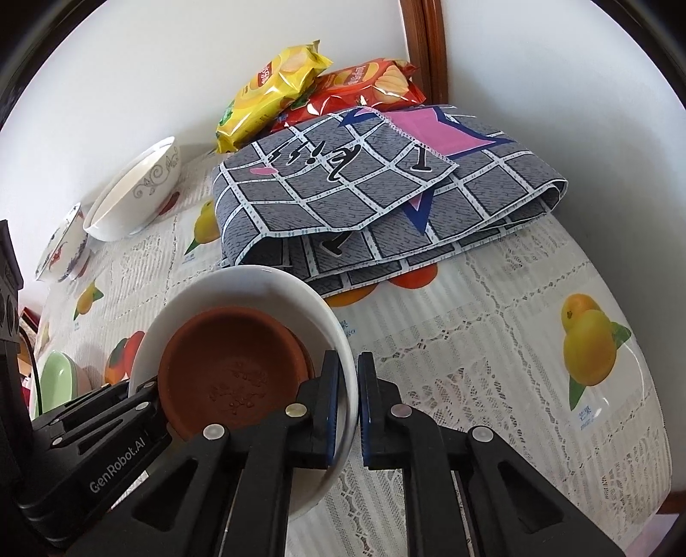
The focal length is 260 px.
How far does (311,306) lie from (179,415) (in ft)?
0.269

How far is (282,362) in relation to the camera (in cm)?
11.8

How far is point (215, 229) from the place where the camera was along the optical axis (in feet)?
0.762

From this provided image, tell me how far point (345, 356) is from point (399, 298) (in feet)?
0.256

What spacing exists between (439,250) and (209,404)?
16.2 centimetres

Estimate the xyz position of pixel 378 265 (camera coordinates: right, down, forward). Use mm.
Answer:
(19, -18, 167)

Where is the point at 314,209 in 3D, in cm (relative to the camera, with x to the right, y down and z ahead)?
(-2.2, -5.4, 16.7)

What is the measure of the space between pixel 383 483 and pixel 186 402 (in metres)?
0.106

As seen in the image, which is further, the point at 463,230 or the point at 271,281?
the point at 463,230

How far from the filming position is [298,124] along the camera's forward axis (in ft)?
0.720

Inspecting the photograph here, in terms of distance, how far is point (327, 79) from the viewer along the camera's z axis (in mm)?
265

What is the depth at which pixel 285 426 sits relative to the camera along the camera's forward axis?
7.0 centimetres

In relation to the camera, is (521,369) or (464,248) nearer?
(521,369)

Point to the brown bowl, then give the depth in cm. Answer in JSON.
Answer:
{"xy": [232, 369], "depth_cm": 12.1}

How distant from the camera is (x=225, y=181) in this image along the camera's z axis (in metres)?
0.184

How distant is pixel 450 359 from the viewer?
13.8 centimetres

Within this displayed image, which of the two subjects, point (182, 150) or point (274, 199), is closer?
point (274, 199)

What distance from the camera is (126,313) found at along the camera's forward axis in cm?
20.6
